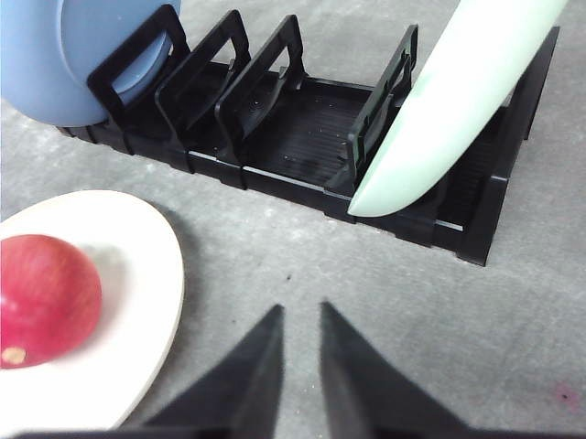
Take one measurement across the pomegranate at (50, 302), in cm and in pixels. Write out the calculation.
Actual size ≈ 7.0 cm
Endpoints: (50, 237), (50, 358)
Apparent size = 358 - 237 = 121 px
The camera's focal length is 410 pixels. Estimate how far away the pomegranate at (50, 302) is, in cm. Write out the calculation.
Distance = focal length · actual size / apparent size = 410 · 7.0 / 121 = 23.7 cm
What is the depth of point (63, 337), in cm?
23.4
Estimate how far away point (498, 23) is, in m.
0.127
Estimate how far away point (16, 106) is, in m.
0.302
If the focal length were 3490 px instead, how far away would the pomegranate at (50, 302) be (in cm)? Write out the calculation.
Distance = focal length · actual size / apparent size = 3490 · 7.0 / 121 = 201.9 cm
